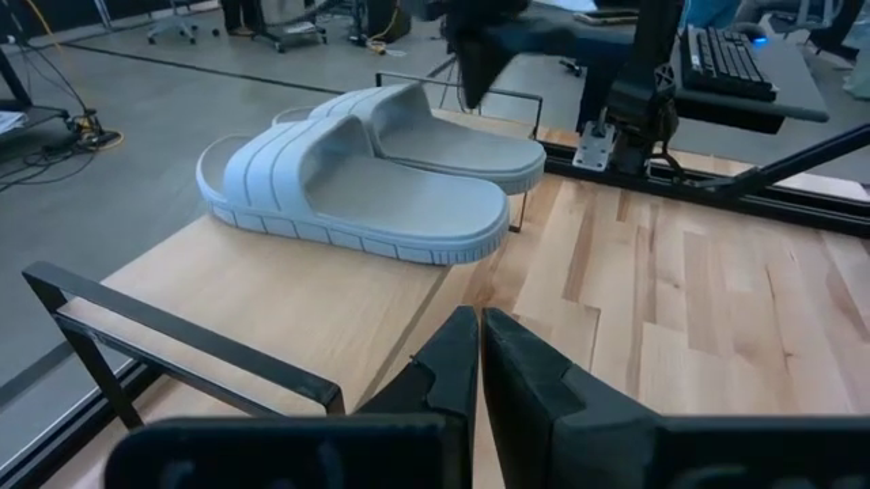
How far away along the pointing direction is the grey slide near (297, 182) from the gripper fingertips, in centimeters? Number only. 22.2
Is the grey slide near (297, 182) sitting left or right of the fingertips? left
